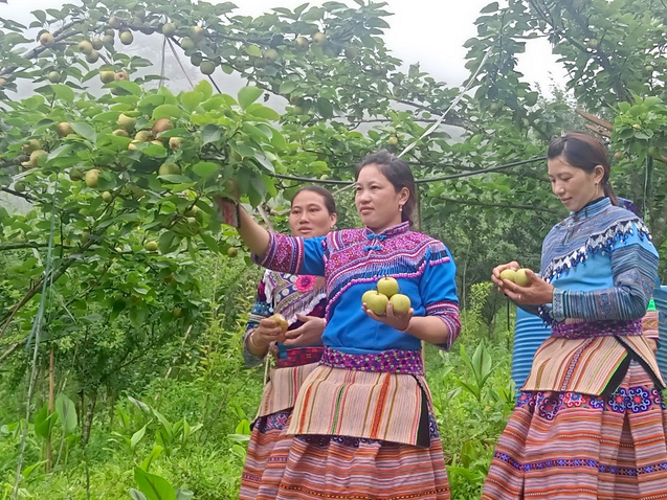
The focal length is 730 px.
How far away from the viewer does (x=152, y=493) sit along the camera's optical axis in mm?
2150

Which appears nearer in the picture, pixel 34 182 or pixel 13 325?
pixel 34 182

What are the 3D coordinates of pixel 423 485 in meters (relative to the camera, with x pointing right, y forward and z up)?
(0.21, 1.67, -0.54)

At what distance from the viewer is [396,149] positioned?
11.6 ft

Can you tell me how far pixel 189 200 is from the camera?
160 cm

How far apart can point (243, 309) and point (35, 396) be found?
1.77 metres

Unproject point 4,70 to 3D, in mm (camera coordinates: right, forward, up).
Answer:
(-1081, 2397, 590)

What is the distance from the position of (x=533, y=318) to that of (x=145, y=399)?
2.77 metres

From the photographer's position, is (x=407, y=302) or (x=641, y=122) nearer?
(x=407, y=302)

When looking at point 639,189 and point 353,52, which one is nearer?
point 353,52

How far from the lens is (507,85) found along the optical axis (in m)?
3.73

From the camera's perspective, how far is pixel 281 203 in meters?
3.30

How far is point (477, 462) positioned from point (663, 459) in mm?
1138

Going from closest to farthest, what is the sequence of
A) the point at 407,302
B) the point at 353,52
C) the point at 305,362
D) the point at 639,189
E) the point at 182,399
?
the point at 407,302 → the point at 305,362 → the point at 353,52 → the point at 639,189 → the point at 182,399

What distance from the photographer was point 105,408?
475 cm

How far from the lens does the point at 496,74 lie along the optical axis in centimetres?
377

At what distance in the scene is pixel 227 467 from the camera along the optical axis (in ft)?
10.4

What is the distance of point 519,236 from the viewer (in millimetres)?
9958

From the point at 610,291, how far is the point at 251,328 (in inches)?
40.7

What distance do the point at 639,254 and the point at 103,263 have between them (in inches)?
74.0

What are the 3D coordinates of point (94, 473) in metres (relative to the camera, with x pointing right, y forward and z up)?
(-1.08, 3.30, -1.01)

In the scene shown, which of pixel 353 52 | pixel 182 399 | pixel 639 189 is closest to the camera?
pixel 353 52

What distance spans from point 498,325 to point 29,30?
844cm
